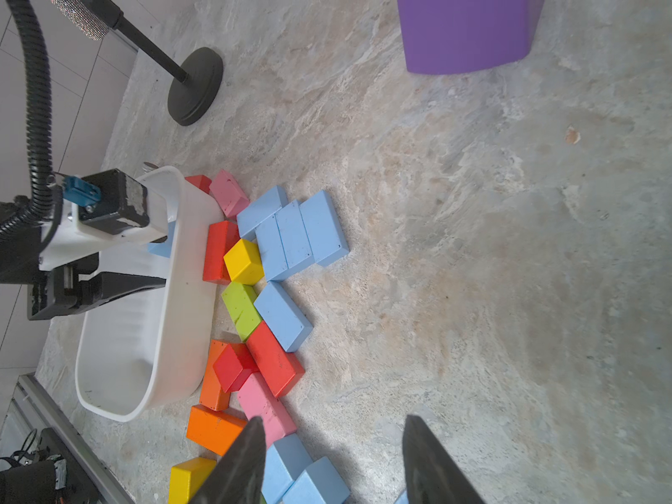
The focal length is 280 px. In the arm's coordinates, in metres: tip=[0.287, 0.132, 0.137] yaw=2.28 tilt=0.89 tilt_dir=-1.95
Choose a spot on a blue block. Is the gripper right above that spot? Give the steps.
Blue block: pixel (288, 324)
Spot straight below the gripper: (424, 393)
Gap right in the picture ~ -0.112 m
Gap up in the picture ~ 0.049 m
Picture right, in the arm's axes = (cos(yaw), sin(yaw)) = (cos(2.28), sin(2.28)) = (-0.651, 0.759)
Picture up, in the arm's axes = (-sin(yaw), cos(yaw)) = (-0.759, -0.651)
Move = gap right * picture right + gap up * picture up = -0.112 * (-0.651, 0.759) + 0.049 * (-0.759, -0.651) = (0.036, -0.117) m
New position = tip + move = (0.287, 0.132) + (0.036, -0.117) = (0.323, 0.015) m
Distance to move = sqrt(0.036**2 + (-0.117)**2) = 0.122 m
Lined up (within 0.02 m)? 0.122 >= 0.02, so no
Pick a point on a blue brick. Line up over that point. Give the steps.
Blue brick: pixel (327, 240)
Spot straight below the gripper: (424, 393)
Gap right in the picture ~ -0.071 m
Gap up in the picture ~ 0.117 m
Picture right, in the arm's axes = (cos(yaw), sin(yaw)) = (cos(2.28), sin(2.28)) = (-0.651, 0.759)
Picture up, in the arm's axes = (-sin(yaw), cos(yaw)) = (-0.759, -0.651)
Move = gap right * picture right + gap up * picture up = -0.071 * (-0.651, 0.759) + 0.117 * (-0.759, -0.651) = (-0.043, -0.130) m
New position = tip + move = (0.287, 0.132) + (-0.043, -0.130) = (0.244, 0.002) m
Distance to move = sqrt((-0.043)**2 + (-0.130)**2) = 0.137 m
Lined up before moving (within 0.02 m)? 0.137 >= 0.02, so no
